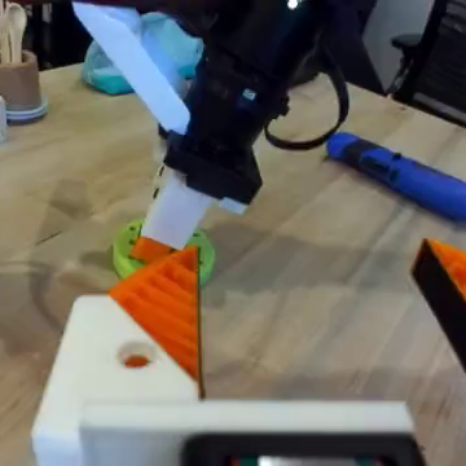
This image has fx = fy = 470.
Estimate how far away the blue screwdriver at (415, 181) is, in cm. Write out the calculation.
Physical size ≈ 4.4 cm
Opposite edges: (409, 199), (423, 164)
Apparent size = √((423 − 409)² + (199 − 164)²) = 38 px
Depth = focal length × physical size / apparent size = 470 × 4.4 / 38 = 54.4 cm
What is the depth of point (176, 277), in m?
0.147
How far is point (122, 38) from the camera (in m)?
0.260
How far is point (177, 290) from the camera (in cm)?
13.9
